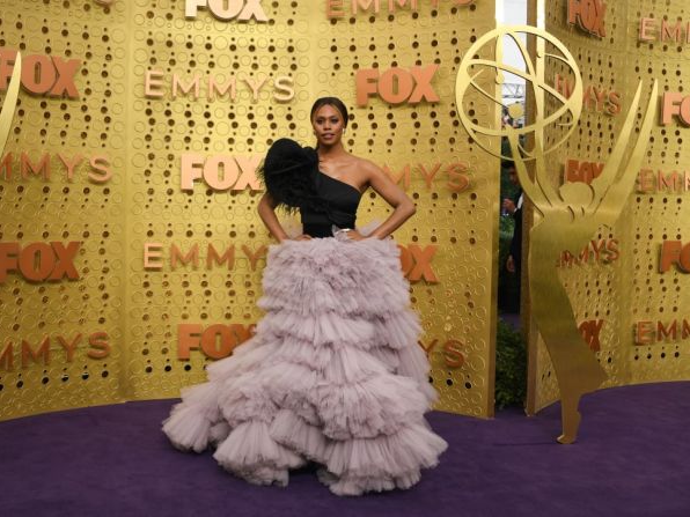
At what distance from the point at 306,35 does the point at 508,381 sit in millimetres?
2779

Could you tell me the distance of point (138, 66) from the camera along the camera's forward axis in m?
5.11

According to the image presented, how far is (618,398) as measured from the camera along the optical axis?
546 centimetres

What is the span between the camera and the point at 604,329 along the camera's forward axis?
5.74 m

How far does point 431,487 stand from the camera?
3.66 meters

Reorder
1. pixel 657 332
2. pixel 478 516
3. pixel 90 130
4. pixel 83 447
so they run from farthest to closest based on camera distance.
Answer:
pixel 657 332
pixel 90 130
pixel 83 447
pixel 478 516

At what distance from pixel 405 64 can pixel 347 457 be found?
2759mm

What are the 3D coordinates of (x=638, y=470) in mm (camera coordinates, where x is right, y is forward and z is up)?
(1522, 3944, -1099)

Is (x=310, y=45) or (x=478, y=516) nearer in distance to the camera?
(x=478, y=516)

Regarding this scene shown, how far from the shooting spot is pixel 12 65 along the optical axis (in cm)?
458

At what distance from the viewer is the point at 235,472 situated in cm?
371

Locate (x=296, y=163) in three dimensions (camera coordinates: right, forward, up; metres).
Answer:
(-0.25, 3.90, 0.49)

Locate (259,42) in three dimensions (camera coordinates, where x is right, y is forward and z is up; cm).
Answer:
(-60, 530, 152)

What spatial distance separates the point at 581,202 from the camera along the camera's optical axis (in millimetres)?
4379

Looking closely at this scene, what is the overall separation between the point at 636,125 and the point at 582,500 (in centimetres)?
342

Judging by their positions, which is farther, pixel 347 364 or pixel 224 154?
pixel 224 154

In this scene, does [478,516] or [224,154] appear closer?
[478,516]

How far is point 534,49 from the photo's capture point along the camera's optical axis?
4755mm

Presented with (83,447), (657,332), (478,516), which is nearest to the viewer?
(478,516)

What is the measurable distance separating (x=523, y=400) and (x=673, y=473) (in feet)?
4.57

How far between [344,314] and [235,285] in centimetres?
182

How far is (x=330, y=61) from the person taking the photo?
527 cm

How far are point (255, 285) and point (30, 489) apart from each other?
2.28 meters
